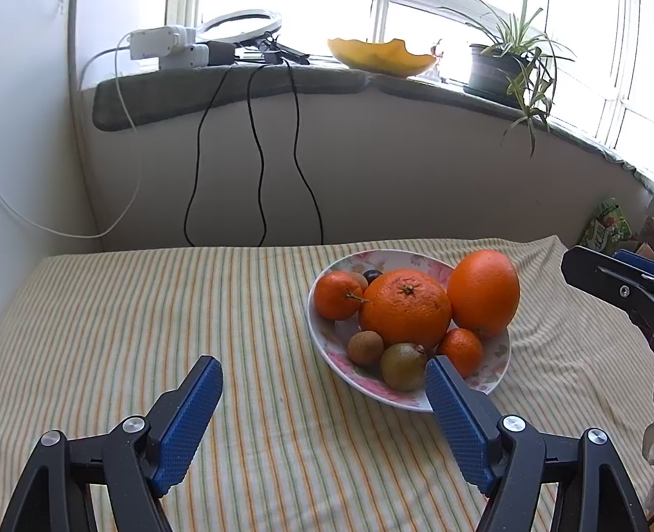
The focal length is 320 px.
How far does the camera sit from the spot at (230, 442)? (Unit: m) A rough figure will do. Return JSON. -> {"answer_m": 0.18}
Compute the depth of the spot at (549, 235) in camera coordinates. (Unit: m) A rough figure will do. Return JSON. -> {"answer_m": 0.67}
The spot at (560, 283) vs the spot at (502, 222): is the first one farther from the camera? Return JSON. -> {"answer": false}
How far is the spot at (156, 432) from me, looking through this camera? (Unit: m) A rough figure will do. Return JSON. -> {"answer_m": 0.07}
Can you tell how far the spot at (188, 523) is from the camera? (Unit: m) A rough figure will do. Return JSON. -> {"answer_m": 0.13}
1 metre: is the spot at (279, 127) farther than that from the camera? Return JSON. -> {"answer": false}
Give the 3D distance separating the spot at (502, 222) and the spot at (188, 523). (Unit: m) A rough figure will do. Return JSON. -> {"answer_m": 0.72}
